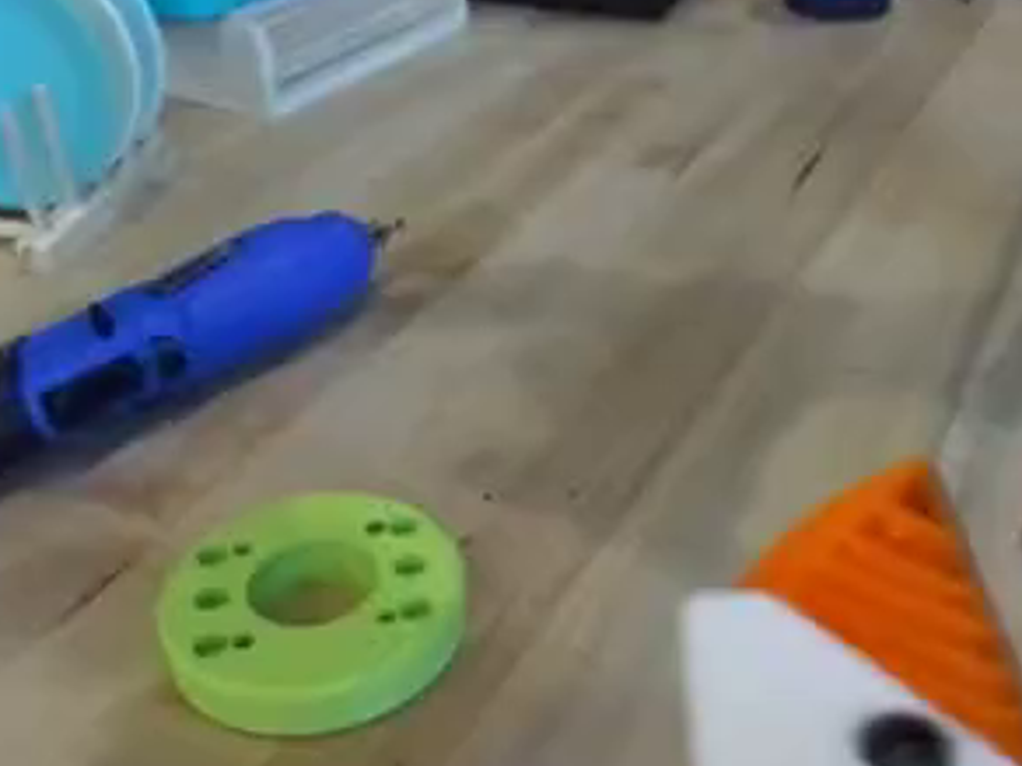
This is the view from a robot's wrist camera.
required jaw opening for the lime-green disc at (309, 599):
9 centimetres
